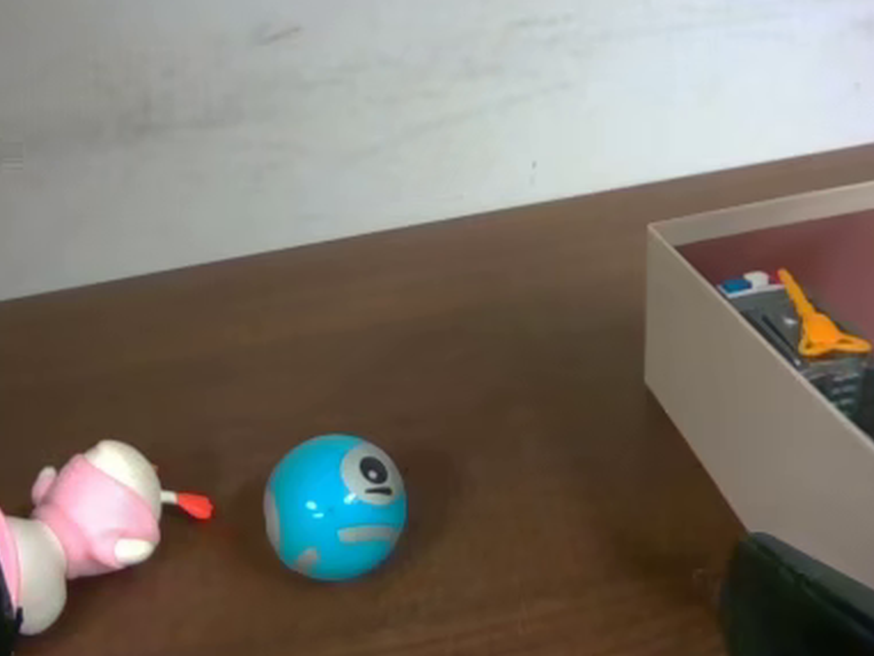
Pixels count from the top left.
Listing the pink toy and the blue ball by position from left to right, someone accidentally reversed the order. Which ended up last, the pink toy or the blue ball?
the pink toy

In a mirror-image copy of the picture, is the pink toy farther right than the blue ball?
yes

